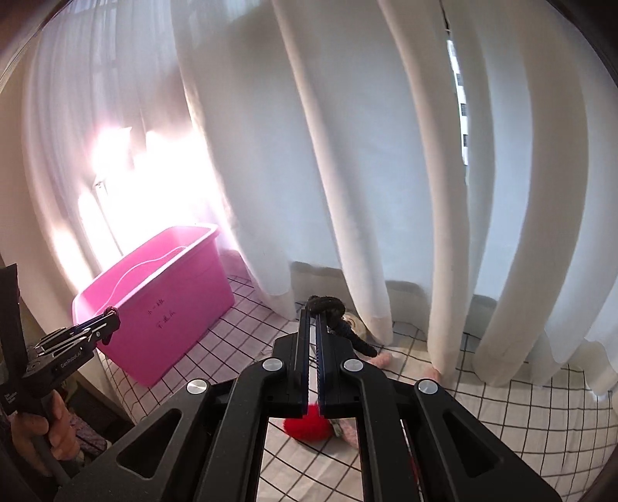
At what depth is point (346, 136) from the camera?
0.695 ft

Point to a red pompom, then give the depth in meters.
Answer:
[305, 423], 0.245 meters

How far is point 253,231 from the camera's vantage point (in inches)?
14.50

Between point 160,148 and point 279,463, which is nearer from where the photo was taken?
point 279,463

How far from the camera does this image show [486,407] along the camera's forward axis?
0.22 m

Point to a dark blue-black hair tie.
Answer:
(328, 305)

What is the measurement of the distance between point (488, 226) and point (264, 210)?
309 millimetres

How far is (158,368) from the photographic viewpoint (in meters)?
0.36

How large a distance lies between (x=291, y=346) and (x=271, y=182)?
332mm

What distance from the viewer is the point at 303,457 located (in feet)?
0.76

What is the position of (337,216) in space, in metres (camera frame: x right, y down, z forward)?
(0.032, -0.052, 0.276)

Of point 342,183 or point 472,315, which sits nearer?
point 342,183

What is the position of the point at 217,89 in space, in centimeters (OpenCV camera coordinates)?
(-13.1, -24.3, 25.3)

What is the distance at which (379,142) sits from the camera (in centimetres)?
26.1

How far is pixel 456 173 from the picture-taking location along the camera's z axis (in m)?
0.15

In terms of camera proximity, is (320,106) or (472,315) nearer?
(320,106)

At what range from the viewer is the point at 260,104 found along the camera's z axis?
303 millimetres

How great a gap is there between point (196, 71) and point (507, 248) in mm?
496

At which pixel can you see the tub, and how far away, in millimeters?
(166, 321), 369 millimeters

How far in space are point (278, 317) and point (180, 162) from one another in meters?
0.41
